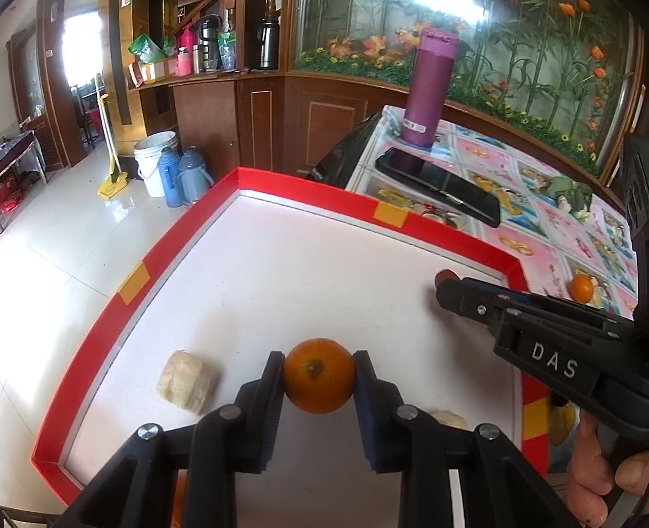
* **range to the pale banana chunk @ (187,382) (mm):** 103
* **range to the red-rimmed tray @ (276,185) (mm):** 225
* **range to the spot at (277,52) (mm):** 1103
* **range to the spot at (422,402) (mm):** 135
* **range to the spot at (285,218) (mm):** 221
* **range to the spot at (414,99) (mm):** 387
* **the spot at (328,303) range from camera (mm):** 172
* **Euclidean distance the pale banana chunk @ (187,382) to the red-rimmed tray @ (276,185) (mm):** 171
